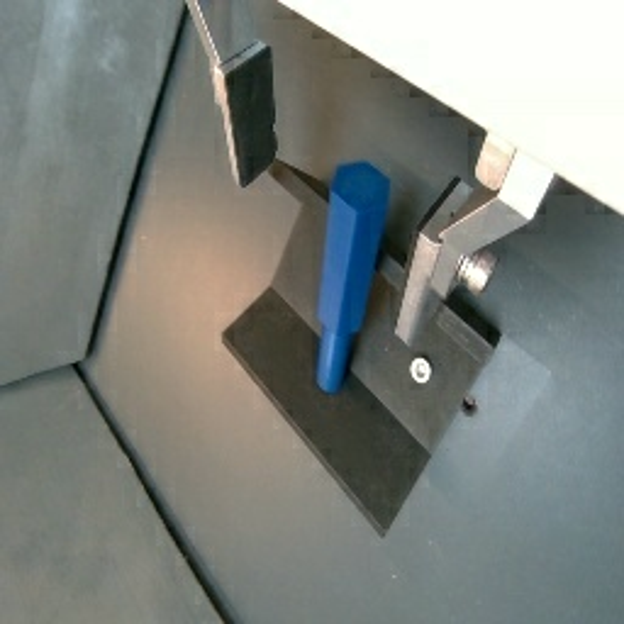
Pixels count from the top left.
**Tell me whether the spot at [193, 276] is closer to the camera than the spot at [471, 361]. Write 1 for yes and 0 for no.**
0

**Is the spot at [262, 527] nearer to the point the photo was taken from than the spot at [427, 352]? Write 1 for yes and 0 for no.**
0

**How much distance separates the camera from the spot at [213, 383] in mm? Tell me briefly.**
Roughly 279 millimeters.

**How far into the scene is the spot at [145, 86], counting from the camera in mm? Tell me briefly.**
284 millimeters or so.

